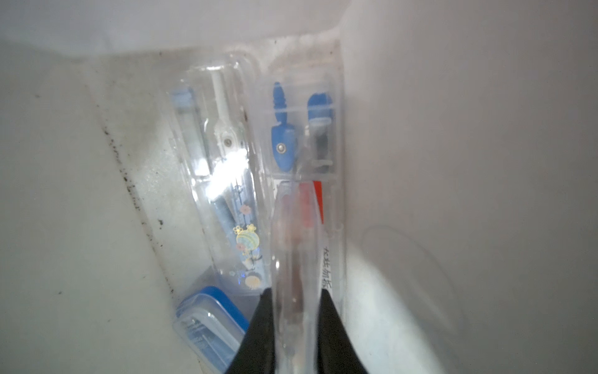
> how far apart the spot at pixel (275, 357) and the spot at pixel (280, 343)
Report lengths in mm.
4 millimetres
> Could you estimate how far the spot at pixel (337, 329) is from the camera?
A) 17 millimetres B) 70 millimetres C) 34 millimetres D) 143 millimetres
B)
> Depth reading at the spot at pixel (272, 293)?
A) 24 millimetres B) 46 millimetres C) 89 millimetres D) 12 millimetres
C)
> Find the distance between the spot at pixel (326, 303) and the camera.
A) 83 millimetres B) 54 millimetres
A)
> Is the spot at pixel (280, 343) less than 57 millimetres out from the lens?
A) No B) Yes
A)
